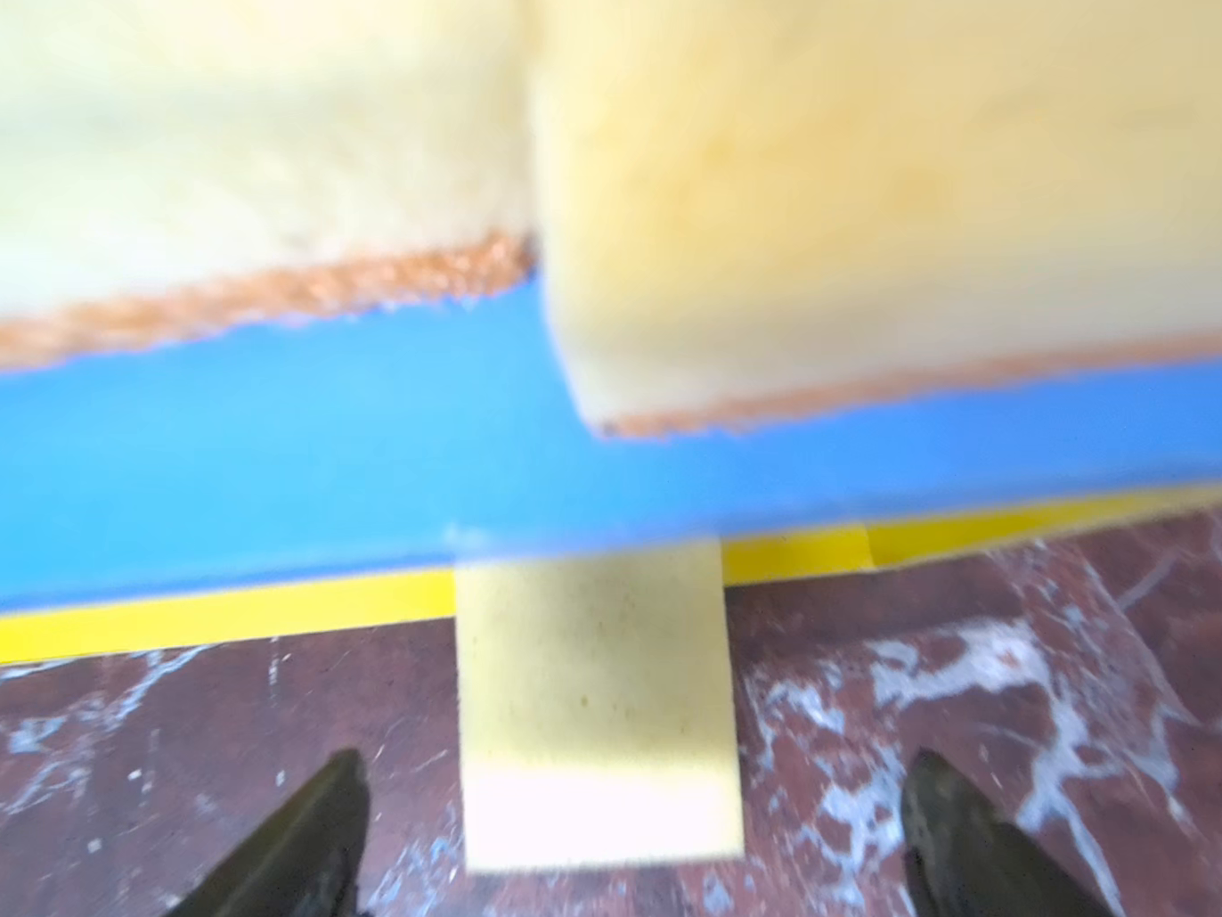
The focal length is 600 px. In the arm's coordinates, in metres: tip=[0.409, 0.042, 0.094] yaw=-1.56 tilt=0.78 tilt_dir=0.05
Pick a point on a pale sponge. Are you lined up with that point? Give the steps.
Pale sponge: at (595, 682)
Going straight down, the gripper lands at: (631, 730)
Gap right in the picture ~ -0.009 m
Gap up in the picture ~ 0.010 m
Picture right, in the arm's axes = (cos(yaw), sin(yaw)) = (cos(-1.56), sin(-1.56)) = (0.011, -1.000)
Picture up, in the arm's axes = (-sin(yaw), cos(yaw)) = (1.000, 0.011)
Move = gap right * picture right + gap up * picture up = -0.009 * (0.011, -1.000) + 0.010 * (1.000, 0.011) = (0.010, 0.009) m
New position = tip + move = (0.409, 0.042) + (0.010, 0.009) = (0.419, 0.051) m
Length of the move = sqrt(0.010**2 + 0.009**2) = 0.013 m
Lined up (within 0.02 m)? 0.013 < 0.02, so yes
